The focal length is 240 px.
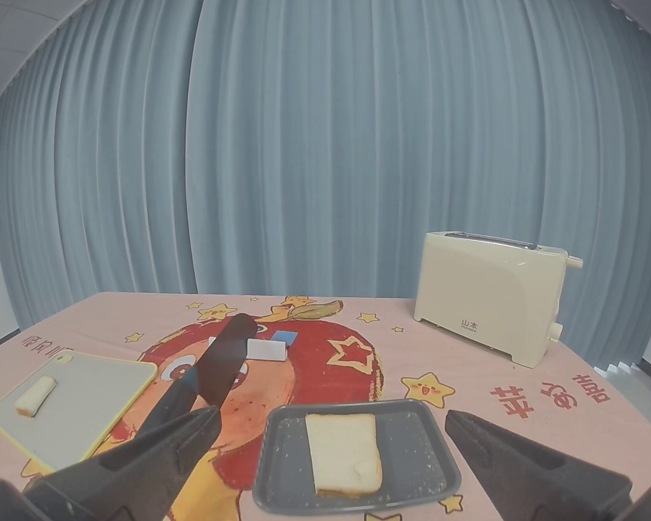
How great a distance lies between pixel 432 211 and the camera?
92.1cm

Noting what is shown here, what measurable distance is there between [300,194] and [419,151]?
0.503 metres

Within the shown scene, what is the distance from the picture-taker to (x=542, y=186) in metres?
0.834

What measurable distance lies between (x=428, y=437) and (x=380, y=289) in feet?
2.814

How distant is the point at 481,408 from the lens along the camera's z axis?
19.6cm

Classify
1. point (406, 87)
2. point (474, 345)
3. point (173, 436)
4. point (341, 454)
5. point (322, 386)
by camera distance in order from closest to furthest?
point (173, 436)
point (341, 454)
point (322, 386)
point (474, 345)
point (406, 87)

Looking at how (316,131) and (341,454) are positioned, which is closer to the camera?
(341,454)

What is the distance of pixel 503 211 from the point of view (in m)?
0.886

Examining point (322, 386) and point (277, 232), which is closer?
point (322, 386)

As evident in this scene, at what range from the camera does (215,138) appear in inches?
38.50

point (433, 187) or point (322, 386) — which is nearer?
point (322, 386)

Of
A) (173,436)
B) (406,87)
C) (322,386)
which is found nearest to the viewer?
(173,436)

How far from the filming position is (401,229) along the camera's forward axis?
971 millimetres

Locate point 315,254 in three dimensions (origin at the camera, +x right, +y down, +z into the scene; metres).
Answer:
(-0.044, -0.028, 1.015)

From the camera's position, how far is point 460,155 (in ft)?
2.897

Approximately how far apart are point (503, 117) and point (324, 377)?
1201 mm

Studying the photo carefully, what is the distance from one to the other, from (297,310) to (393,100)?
88.5cm

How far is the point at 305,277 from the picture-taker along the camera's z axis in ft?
3.439

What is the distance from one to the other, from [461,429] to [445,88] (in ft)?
3.766

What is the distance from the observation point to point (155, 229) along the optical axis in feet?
3.477

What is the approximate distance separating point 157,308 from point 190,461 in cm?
53.8

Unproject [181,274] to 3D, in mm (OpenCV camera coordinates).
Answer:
(-696, 52, 1069)

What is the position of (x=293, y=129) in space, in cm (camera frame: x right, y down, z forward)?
(-13.0, -53.0, 92.0)
